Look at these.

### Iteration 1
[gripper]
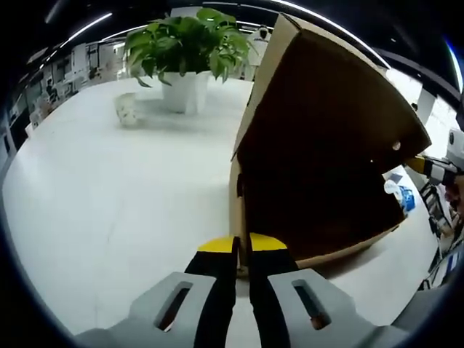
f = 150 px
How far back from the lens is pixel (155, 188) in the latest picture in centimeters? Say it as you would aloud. Twenty-three centimetres.
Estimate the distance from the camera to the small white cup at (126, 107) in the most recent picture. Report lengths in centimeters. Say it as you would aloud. Thirty-one centimetres.

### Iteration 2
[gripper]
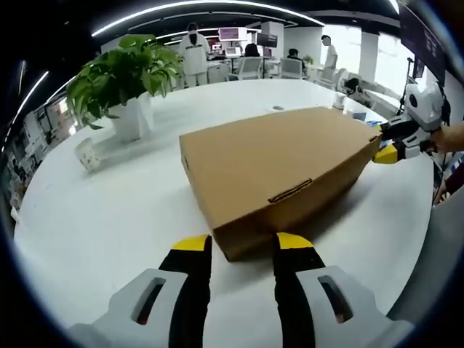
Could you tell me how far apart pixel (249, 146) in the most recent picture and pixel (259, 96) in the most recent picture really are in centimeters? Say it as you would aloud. Fifty-five centimetres.
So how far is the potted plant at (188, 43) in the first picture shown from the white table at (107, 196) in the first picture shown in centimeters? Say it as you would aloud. Thirty-six centimetres.
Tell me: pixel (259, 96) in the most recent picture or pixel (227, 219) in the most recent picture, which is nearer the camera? Pixel (227, 219) in the most recent picture.
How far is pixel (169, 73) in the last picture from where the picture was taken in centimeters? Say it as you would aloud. Thirty-eight centimetres.
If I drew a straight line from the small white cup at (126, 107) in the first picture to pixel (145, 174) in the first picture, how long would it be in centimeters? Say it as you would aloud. Twenty-two centimetres.
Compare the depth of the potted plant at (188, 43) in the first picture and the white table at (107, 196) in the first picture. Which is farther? The potted plant.
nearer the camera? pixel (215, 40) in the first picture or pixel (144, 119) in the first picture Pixel (215, 40) in the first picture.
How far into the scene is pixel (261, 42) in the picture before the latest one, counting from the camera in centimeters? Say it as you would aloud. One hundred seventy-six centimetres.
